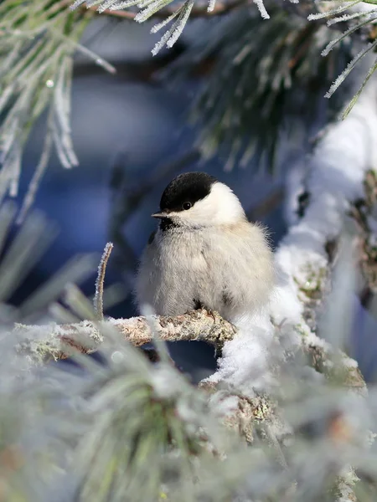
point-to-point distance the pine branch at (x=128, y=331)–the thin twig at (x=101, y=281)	3.2 centimetres.
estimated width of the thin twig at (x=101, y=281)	0.4 centimetres.
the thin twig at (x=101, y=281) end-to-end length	3.6 centimetres.
